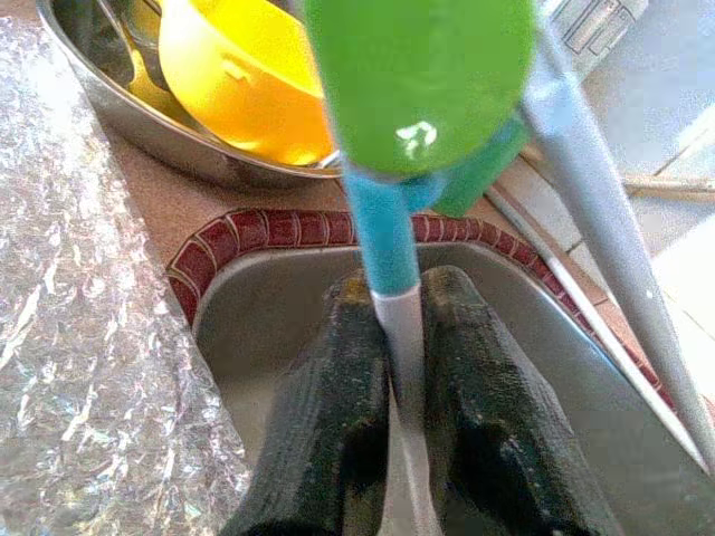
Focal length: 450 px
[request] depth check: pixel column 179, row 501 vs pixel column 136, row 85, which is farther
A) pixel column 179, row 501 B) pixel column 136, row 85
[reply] B) pixel column 136, row 85
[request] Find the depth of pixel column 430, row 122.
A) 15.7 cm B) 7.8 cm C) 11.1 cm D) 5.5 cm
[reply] D) 5.5 cm
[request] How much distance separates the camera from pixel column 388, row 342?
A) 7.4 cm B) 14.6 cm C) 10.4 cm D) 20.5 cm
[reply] A) 7.4 cm
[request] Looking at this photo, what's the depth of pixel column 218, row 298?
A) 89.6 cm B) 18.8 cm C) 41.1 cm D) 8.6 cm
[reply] B) 18.8 cm
